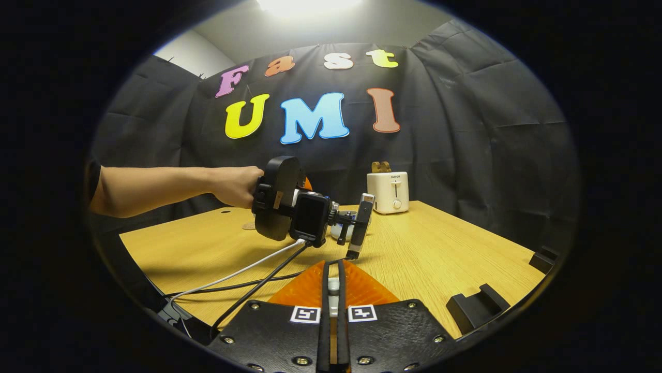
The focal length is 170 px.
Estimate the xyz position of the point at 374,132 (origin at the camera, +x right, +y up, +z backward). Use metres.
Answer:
(0.215, 0.326, -0.759)

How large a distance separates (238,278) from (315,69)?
3.794ft

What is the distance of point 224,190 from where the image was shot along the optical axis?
8.00 inches

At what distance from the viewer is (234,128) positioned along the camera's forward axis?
0.767 m

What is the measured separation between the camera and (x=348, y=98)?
2.447 feet

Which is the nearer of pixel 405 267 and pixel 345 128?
pixel 405 267

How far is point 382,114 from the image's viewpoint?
2.451 ft

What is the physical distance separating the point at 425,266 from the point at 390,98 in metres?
0.907

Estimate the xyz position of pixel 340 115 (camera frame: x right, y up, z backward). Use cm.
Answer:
(4.5, 43.1, -75.3)

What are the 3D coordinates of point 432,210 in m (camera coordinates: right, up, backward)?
(0.397, -0.087, -0.554)

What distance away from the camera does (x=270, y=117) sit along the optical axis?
30.36 inches

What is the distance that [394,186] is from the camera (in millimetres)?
541

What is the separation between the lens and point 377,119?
2.463 feet

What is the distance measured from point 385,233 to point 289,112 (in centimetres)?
79.2

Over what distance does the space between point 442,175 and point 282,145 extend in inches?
32.47

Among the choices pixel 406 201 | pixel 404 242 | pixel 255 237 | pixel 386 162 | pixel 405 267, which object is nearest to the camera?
pixel 405 267

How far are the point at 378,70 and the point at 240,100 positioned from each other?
88.3 cm

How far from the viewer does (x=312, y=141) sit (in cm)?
77.2

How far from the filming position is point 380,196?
0.564 metres

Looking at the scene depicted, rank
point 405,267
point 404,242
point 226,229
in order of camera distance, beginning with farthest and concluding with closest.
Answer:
point 226,229 → point 404,242 → point 405,267

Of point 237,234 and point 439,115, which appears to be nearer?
point 237,234

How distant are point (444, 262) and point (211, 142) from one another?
1158mm

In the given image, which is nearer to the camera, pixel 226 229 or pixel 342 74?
pixel 226 229
